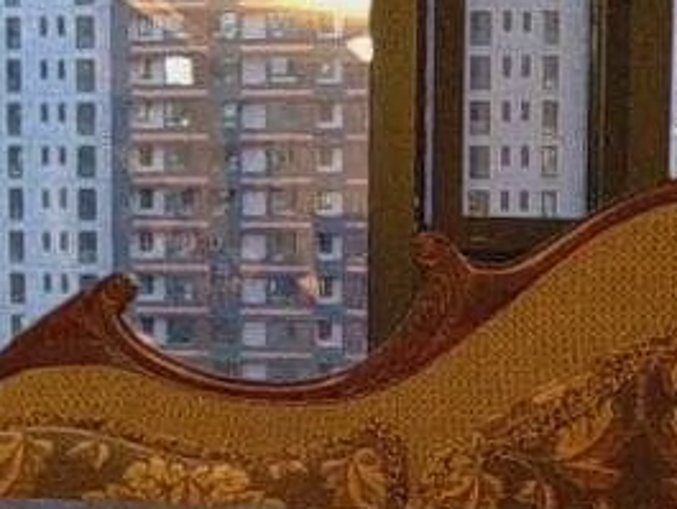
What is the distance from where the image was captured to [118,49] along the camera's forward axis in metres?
2.26

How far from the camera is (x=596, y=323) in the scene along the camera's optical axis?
4.755ft

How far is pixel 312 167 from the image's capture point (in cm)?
219.9

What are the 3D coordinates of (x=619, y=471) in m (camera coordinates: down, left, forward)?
(0.279, -0.361, 1.245)

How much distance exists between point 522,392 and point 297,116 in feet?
3.20

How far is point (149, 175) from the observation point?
88.79 inches

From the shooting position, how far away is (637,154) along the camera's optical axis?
6.757ft

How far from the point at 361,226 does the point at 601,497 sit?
1056 millimetres

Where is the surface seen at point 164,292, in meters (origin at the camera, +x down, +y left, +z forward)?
(0.087, 0.382, 2.254)

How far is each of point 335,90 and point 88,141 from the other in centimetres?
56.3

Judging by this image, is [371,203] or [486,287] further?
[371,203]

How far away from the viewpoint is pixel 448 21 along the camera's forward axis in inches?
80.90

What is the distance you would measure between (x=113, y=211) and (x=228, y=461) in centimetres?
98.2

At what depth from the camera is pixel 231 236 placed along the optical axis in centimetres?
223.0

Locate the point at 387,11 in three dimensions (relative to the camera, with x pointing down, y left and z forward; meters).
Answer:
(-0.517, -0.107, 2.164)

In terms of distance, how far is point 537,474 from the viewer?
50.13 inches

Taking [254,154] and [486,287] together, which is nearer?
[486,287]

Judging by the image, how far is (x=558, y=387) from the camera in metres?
1.34

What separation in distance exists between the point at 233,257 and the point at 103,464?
34.98 inches

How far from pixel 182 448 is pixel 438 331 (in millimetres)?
422
